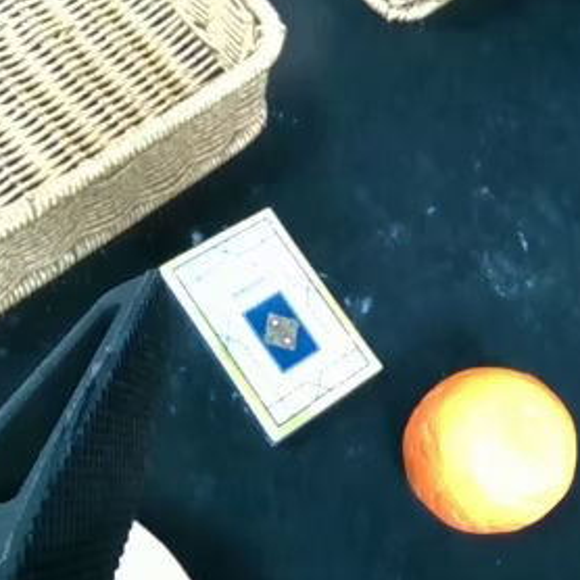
Q1. Quick check: width of the orange at (491, 432)? Measure in centimeters.
A1. Roughly 7 centimeters.

Q2. How much distance separates the camera from the orange at (491, 432)? Measure in centimeters.
A2. Roughly 26 centimeters.

